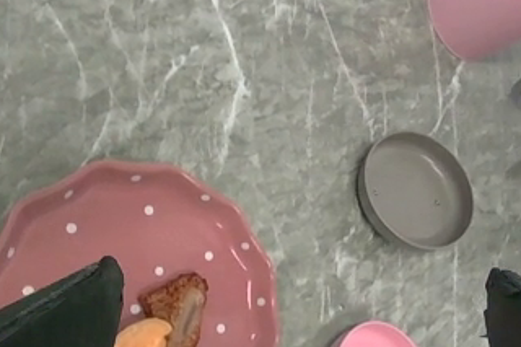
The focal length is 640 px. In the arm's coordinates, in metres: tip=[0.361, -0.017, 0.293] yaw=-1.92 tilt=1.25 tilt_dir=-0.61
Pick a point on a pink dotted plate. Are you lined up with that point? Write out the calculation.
Pink dotted plate: at (145, 215)
Where the gripper would land if it went straight down: (18, 339)
Offset right in the picture ≈ 0.064 m
Offset up in the picture ≈ 0.083 m
Picture right, in the arm's axes = (cos(yaw), sin(yaw)) = (cos(-1.92), sin(-1.92)) = (-0.342, -0.940)
Picture up, in the arm's axes = (-sin(yaw), cos(yaw)) = (0.940, -0.342)
Move = offset right · picture right + offset up · picture up = 0.064 · (-0.342, -0.940) + 0.083 · (0.940, -0.342) = (0.056, -0.089) m
Target = tip + move = (0.361, -0.017) + (0.056, -0.089) = (0.417, -0.106) m
Distance to move = √(0.056² + (-0.089)²) = 0.105 m
Lined up (within 0.02 m)? 0.105 ≥ 0.02, so no
